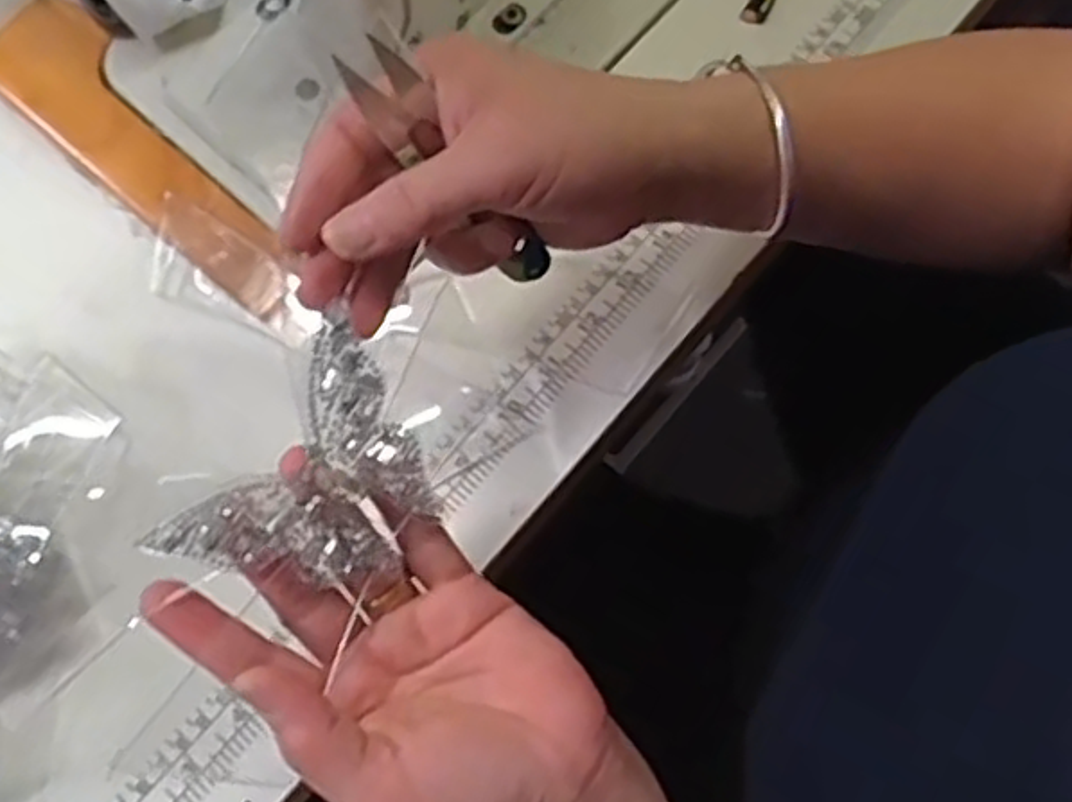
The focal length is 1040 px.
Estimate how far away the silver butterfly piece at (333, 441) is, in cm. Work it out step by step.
Endpoints: (344, 315), (152, 552)
Real size ≈ 9.4 cm
Size in the image = √((344 - 152)² + (552 - 315)²) = 305 px
Distance from the camera = focal length · real size / size in the image = 1040 · 9.4 / 305 = 32.1 cm
